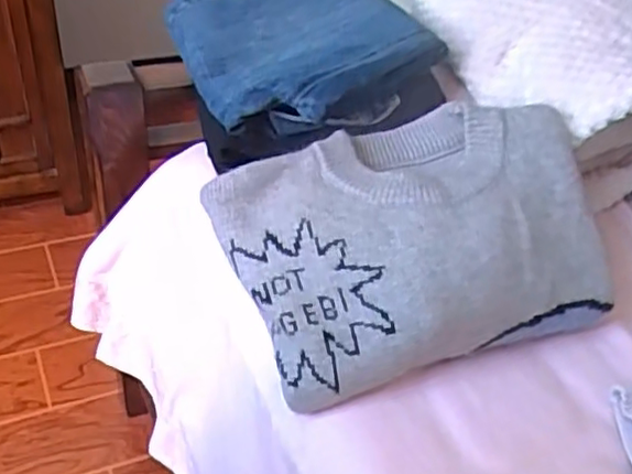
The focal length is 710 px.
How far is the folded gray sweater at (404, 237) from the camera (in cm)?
58.3
